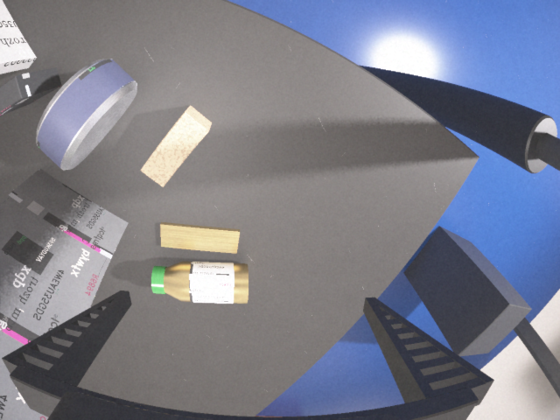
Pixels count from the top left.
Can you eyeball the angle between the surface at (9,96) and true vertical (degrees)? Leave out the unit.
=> 90
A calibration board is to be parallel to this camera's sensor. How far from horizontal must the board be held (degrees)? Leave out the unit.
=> 32
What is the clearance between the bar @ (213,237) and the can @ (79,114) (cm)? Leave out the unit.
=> 10
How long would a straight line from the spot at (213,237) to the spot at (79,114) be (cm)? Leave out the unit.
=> 18
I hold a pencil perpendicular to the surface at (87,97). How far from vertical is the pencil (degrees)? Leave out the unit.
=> 37
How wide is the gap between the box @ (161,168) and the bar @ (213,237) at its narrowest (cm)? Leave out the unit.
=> 5
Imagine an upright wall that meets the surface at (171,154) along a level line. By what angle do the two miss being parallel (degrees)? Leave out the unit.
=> 90
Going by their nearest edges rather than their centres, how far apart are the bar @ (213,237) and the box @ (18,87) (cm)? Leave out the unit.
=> 17
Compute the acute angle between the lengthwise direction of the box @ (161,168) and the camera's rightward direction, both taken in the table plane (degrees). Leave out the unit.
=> 45
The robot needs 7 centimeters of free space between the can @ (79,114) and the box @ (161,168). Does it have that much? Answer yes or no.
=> no
